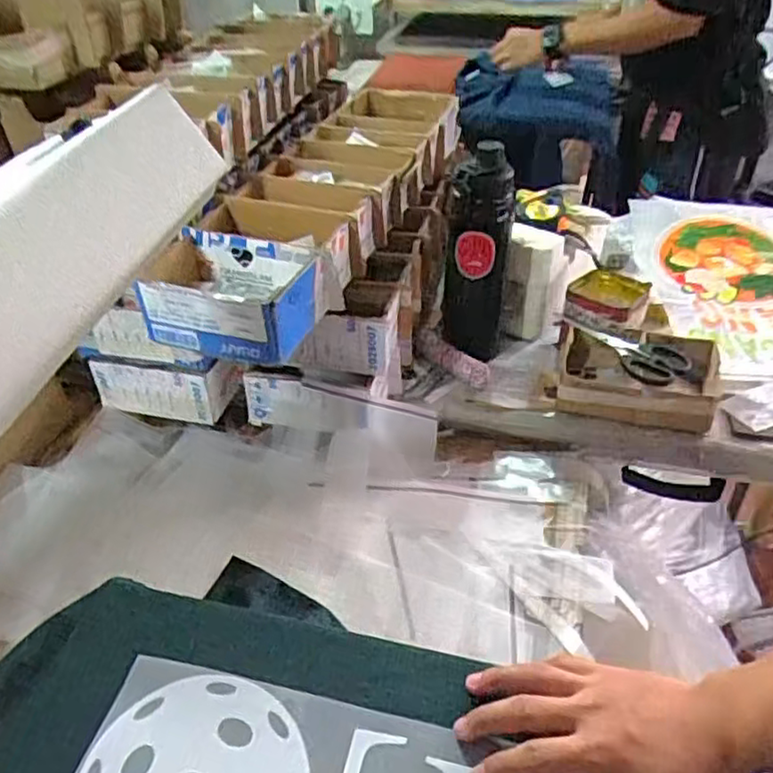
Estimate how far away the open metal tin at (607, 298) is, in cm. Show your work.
Edge pixels: (567, 289), (648, 305)
Real span ≈ 10.8 cm
Span in the image = √((648 − 567)² + (305 − 289)²) = 83 px
Focal length ≈ 680 px
Distance = focal length × real span ÷ span in the image = 680 × 10.8 ÷ 83 = 88.5 cm
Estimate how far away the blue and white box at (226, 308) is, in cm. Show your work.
Edge pixels: (134, 292), (317, 292)
Real span ≈ 18.5 cm
Span in the image = 317 − 134 = 183 px
Distance = focal length × real span ÷ span in the image = 680 × 18.5 ÷ 183 = 68.7 cm
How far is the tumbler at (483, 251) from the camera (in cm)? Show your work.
Edge pixels: (486, 140), (470, 356)
Real span ≈ 27.2 cm
Span in the image = √((486 − 470)² + (356 − 140)²) = 217 px
Distance = focal length × real span ÷ span in the image = 680 × 27.2 ÷ 217 = 85.2 cm
